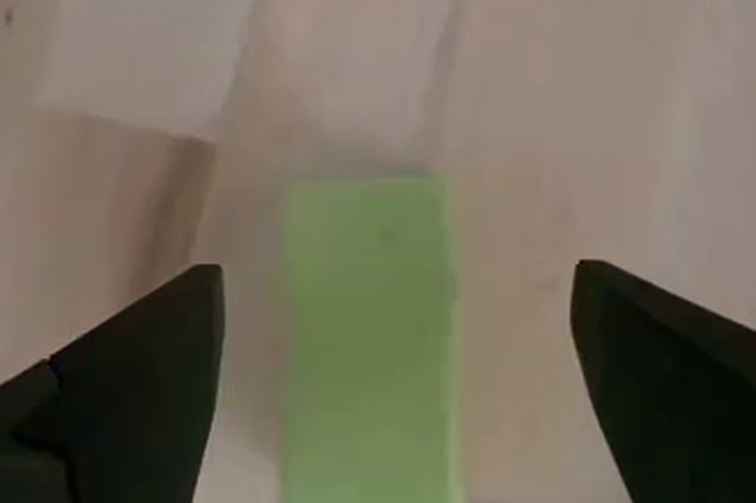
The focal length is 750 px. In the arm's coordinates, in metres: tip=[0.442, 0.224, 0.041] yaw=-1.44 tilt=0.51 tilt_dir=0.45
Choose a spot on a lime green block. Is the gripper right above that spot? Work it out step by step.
Lime green block: pixel (375, 492)
Spot straight below the gripper: (414, 288)
Gap right in the picture ≈ -0.007 m
Gap up in the picture ≈ -0.032 m
Picture right, in the arm's axes = (cos(yaw), sin(yaw)) = (cos(-1.44), sin(-1.44)) = (0.130, -0.991)
Picture up, in the arm's axes = (-sin(yaw), cos(yaw)) = (0.991, 0.130)
Move = gap right * picture right + gap up * picture up = -0.007 * (0.130, -0.991) + (-0.032) * (0.991, 0.130) = (-0.033, 0.003) m
Goal = tip + move = (0.442, 0.224) + (-0.033, 0.003) = (0.409, 0.227) m
Length of the move = sqrt((-0.033)^2 + 0.003^2) = 0.033 m
Lined up (within 0.02 m)? 0.033 >= 0.02, so no
